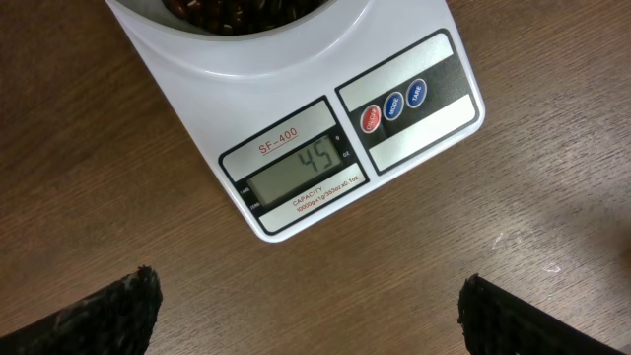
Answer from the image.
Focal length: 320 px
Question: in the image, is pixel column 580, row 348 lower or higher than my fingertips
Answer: Lower

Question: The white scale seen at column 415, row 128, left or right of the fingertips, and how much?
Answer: 2.2 inches right

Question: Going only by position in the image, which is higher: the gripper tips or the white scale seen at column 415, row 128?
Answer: The white scale seen at column 415, row 128

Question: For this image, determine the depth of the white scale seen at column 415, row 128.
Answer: Around 7.2 inches

